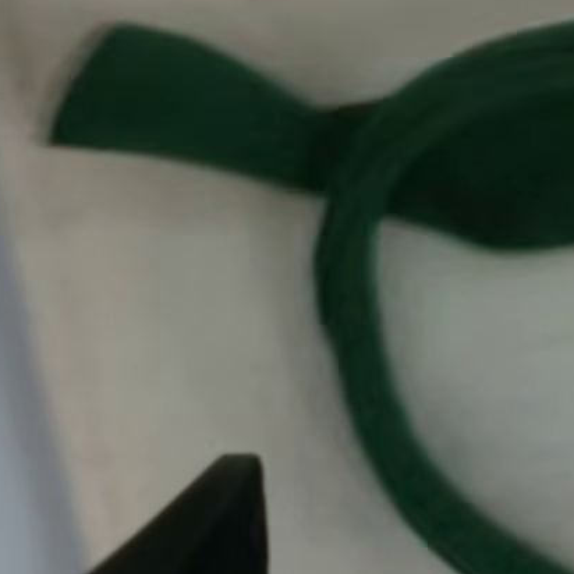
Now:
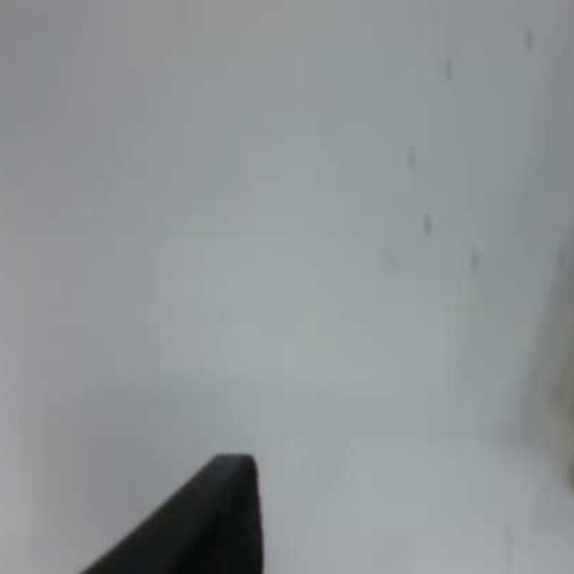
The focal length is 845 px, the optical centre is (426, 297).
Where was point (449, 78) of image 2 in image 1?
out of view
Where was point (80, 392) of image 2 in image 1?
out of view
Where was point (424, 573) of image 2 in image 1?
out of view
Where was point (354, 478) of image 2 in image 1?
out of view
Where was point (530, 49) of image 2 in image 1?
out of view
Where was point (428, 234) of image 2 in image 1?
out of view
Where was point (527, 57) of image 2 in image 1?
out of view
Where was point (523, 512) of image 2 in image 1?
out of view
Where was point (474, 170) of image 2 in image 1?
out of view
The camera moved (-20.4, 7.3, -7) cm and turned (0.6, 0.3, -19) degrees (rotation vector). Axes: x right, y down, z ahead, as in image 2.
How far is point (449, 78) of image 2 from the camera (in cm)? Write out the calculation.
Same point in image 1: out of view, so can't triangulate
Estimated depth ≈ 27.9 cm
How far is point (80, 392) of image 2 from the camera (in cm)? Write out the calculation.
Same point in image 1: out of view, so can't triangulate
Estimated depth ≈ 30.9 cm
